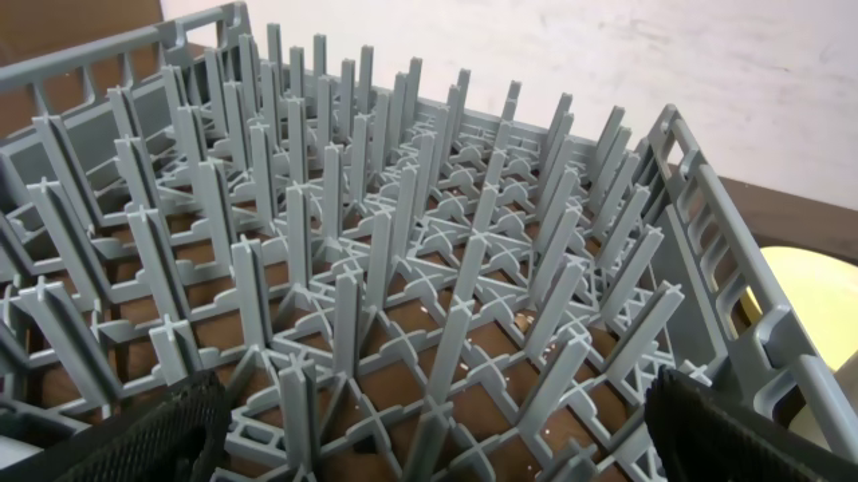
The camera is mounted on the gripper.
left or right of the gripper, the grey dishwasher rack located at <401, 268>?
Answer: left
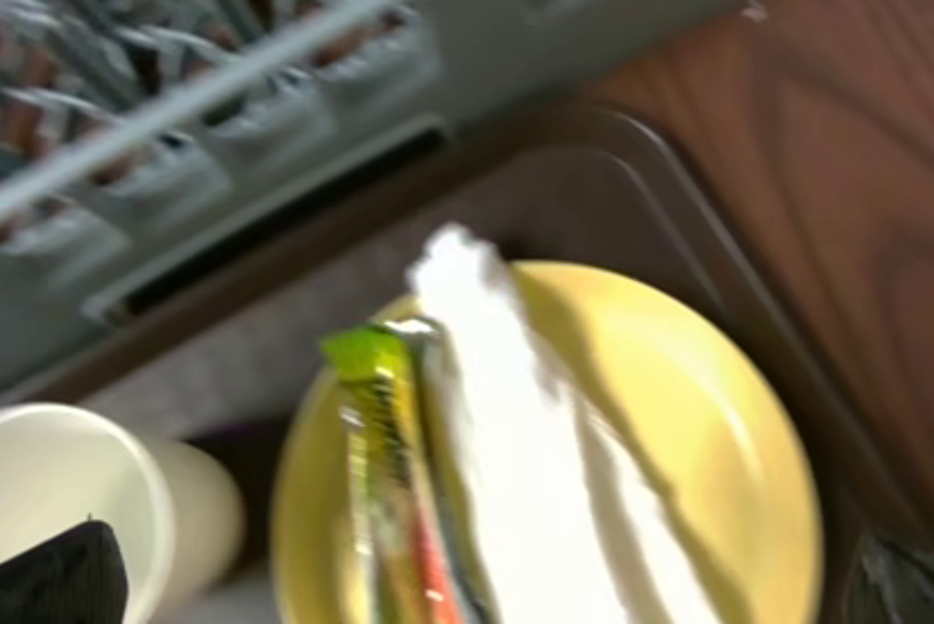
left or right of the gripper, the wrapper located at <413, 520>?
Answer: left
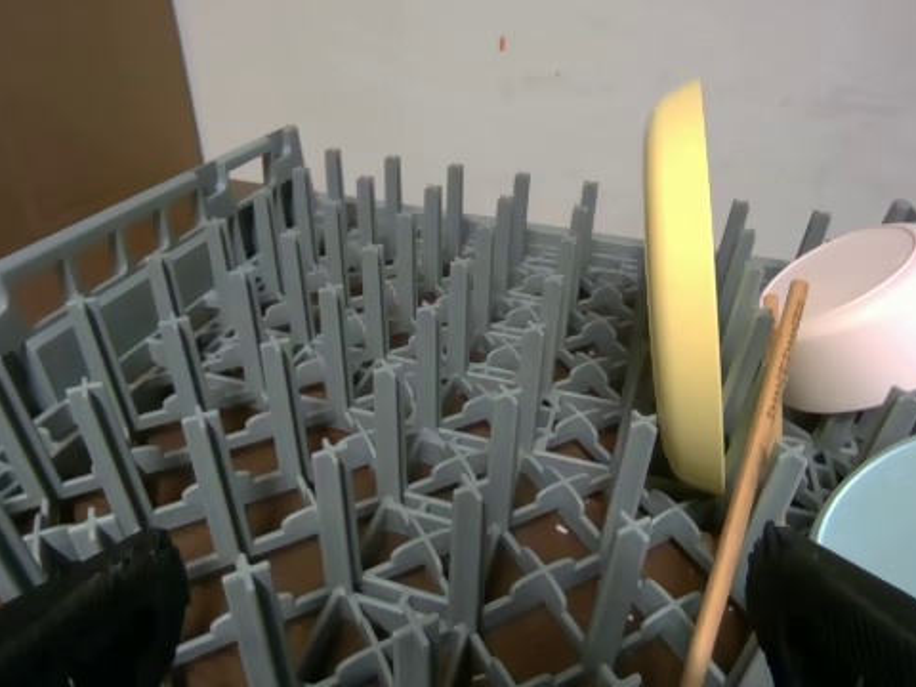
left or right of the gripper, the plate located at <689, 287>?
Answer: right
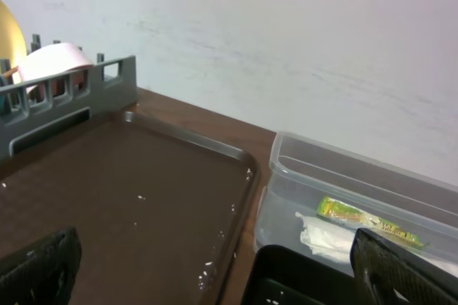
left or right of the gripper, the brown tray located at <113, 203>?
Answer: left
